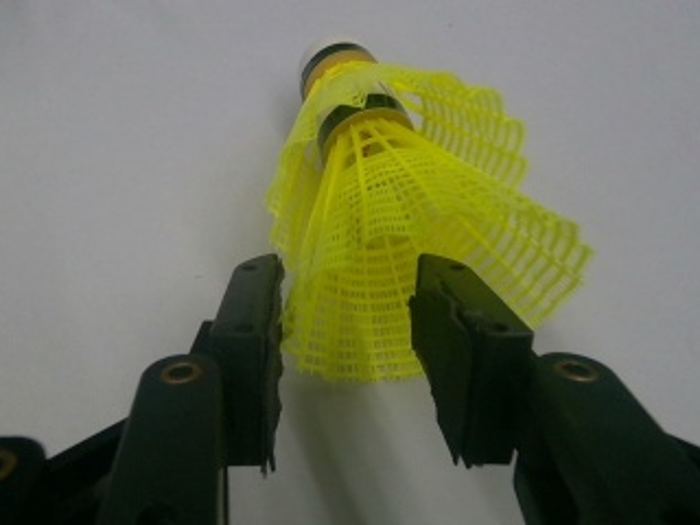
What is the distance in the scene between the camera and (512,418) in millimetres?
76

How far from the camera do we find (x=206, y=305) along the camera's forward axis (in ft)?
0.41

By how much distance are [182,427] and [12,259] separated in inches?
4.03

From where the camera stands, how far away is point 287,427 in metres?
0.12

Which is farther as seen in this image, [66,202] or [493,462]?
[66,202]

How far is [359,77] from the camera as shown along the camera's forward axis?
0.10 m

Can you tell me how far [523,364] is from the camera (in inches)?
2.91

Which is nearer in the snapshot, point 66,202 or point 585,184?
point 66,202

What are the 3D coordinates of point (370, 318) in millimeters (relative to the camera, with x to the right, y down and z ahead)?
(5, 15, 128)

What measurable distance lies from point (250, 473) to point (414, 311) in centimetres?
5.5

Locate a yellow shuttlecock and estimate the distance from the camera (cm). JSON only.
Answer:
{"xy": [370, 219], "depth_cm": 8.0}

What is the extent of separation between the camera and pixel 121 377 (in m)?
0.11

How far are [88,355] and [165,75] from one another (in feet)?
0.34

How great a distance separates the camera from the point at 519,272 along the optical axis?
0.12 meters

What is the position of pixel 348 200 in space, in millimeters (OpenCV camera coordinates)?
(0, -11, 85)

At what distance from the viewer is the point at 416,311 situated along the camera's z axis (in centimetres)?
9.7

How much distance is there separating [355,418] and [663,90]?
6.94 inches

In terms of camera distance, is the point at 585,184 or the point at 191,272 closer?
the point at 191,272
